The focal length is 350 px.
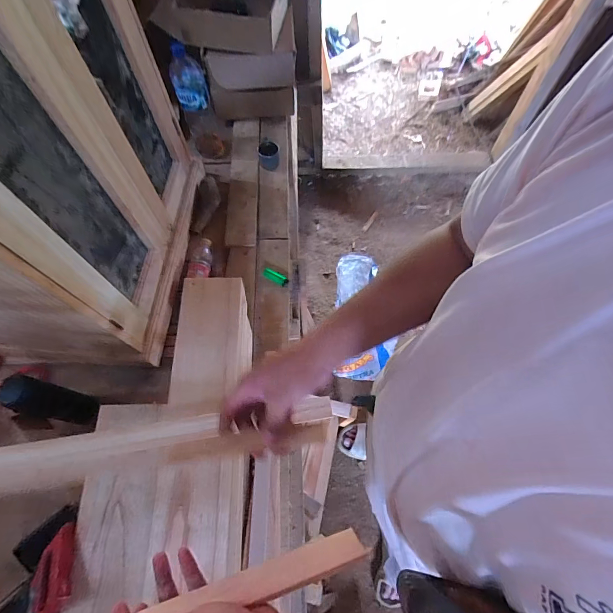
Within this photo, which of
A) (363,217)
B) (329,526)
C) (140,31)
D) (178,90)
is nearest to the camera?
(140,31)

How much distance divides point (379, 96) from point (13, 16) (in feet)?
7.046

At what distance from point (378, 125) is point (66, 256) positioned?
6.486 feet

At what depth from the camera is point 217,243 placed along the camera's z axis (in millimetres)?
942

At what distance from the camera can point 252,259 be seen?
0.933 meters

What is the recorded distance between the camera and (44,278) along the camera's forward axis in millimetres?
500

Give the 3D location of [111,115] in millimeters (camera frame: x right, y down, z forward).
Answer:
(-364, -357, 652)

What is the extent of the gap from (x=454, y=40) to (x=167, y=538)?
284.6 cm

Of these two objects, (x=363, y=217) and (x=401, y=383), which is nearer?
(x=401, y=383)

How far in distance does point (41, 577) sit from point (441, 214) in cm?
180.7

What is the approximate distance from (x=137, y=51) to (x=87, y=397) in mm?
756

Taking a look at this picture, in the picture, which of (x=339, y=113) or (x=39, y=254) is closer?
(x=39, y=254)

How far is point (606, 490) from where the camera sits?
6.74 inches

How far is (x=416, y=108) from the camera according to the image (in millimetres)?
2111

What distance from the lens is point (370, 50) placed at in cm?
233.3

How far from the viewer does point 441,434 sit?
29.3 cm

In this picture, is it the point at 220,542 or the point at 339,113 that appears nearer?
the point at 220,542

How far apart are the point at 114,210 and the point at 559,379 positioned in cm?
73.8

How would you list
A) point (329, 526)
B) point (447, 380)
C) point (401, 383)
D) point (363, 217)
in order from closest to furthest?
point (447, 380), point (401, 383), point (329, 526), point (363, 217)

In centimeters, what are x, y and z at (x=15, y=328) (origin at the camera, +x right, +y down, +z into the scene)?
(-56.9, 4.4, 68.2)

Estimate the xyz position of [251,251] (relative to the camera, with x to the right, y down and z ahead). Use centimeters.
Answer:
(-15.0, -14.9, 95.0)

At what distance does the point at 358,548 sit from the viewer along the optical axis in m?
0.365

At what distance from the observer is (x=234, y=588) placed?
33.9 centimetres
